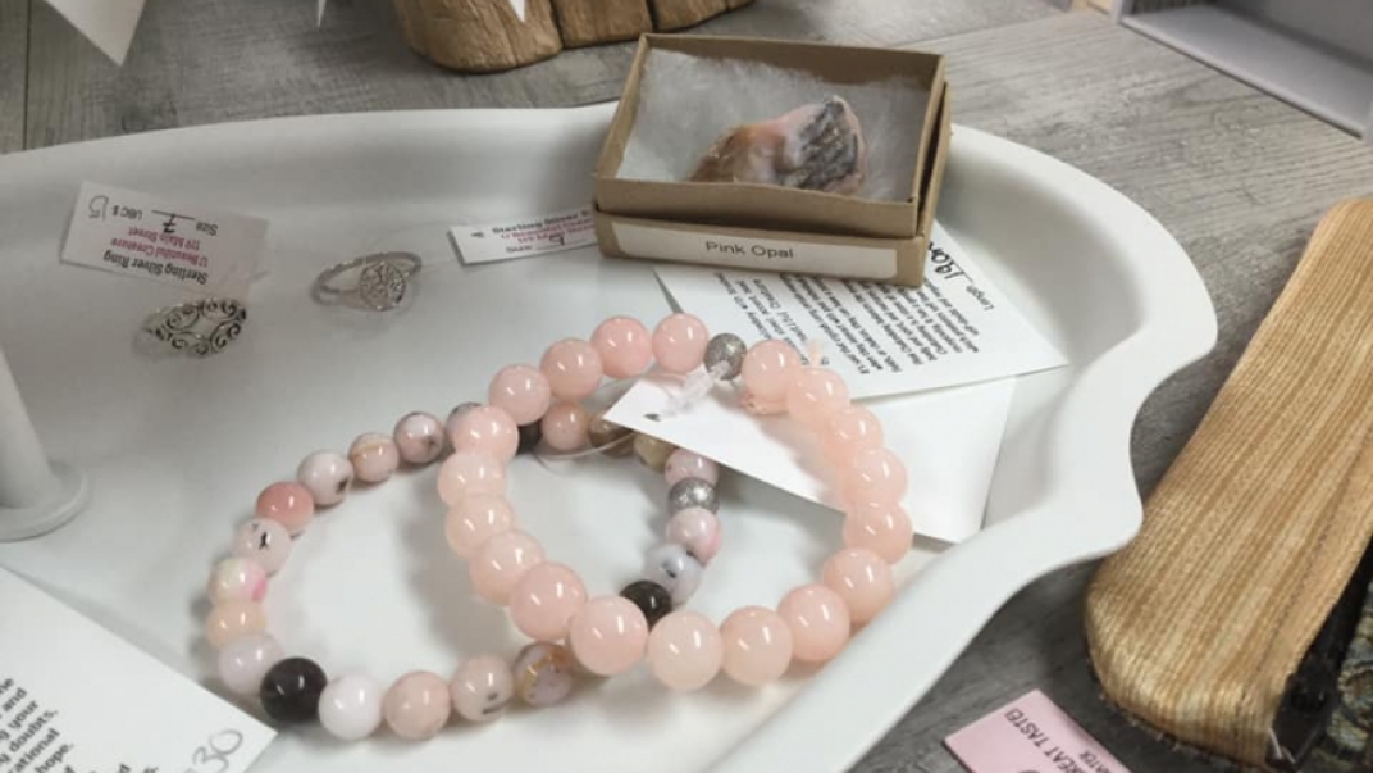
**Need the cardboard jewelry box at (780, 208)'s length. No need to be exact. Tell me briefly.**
About 3 inches, I think.

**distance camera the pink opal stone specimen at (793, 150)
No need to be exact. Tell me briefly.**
Around 14 inches.

